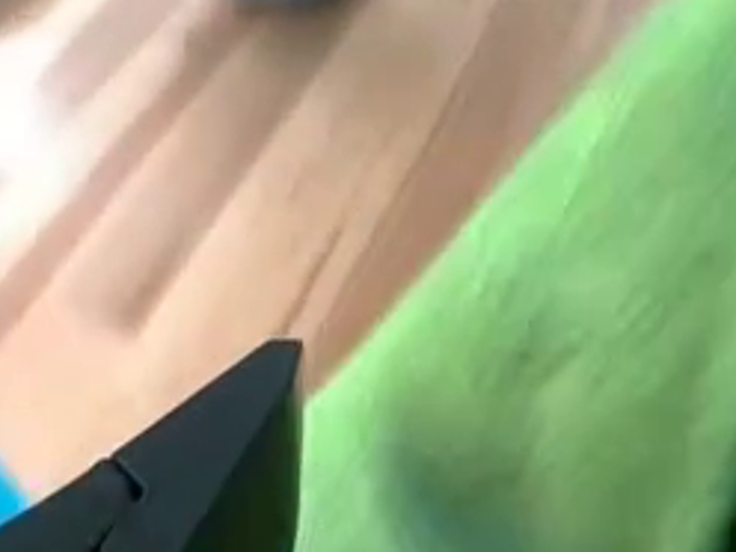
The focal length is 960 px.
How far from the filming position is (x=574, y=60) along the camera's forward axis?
40.4 cm

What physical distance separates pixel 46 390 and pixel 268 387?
23.7 cm

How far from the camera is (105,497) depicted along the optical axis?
2.75 inches

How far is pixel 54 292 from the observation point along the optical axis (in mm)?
337

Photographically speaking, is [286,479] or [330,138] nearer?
[286,479]

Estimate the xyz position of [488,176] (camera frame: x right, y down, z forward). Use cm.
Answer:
(4.5, -3.8, 35.9)

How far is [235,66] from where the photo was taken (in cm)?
42.0

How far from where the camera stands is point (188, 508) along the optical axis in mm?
68

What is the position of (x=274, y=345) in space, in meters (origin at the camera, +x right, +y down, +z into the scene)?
(-0.010, 0.008, 0.106)

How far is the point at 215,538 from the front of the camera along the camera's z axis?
70 millimetres

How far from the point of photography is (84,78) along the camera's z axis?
0.420 m

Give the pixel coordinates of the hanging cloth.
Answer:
(612, 369)

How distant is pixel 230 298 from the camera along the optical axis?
1.081 ft

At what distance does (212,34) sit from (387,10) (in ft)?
0.267

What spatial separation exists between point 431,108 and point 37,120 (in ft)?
0.544

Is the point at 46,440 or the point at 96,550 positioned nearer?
the point at 96,550
